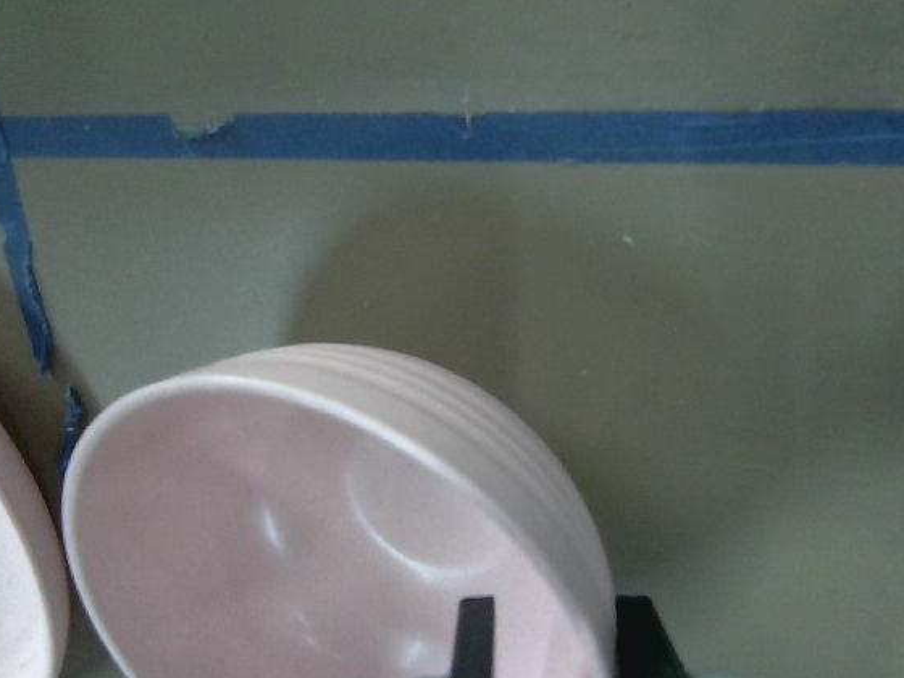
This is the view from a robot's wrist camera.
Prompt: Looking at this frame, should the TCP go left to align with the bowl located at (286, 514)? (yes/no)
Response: Yes.

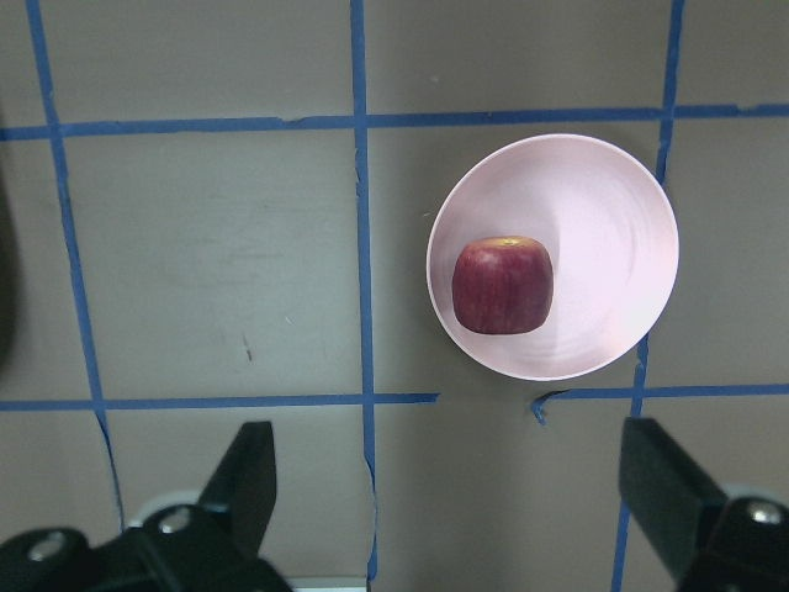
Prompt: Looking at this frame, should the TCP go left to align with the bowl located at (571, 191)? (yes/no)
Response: No.

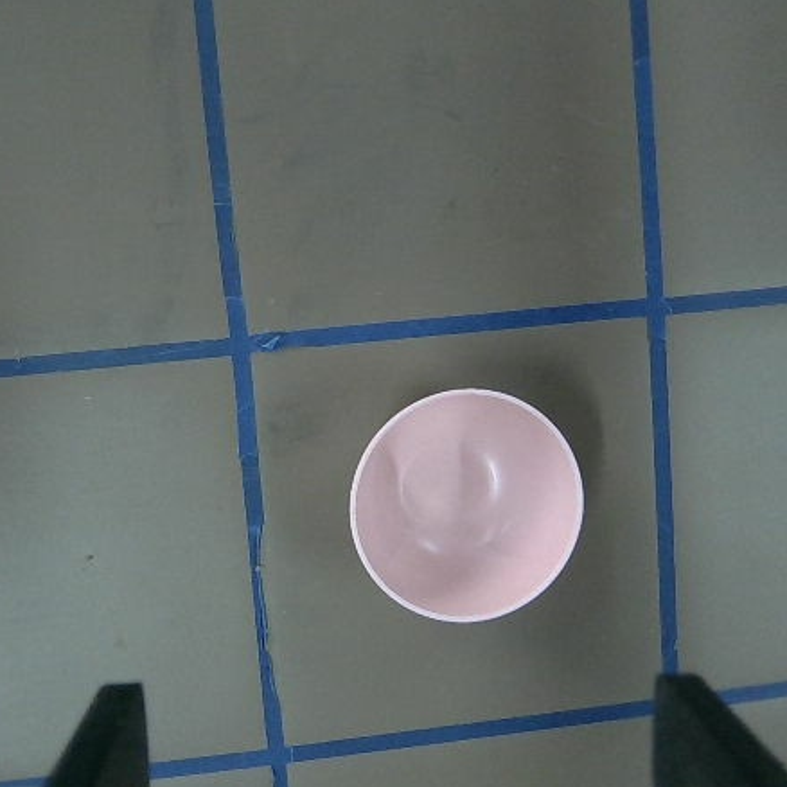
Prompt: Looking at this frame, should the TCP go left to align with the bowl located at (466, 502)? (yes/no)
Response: No.

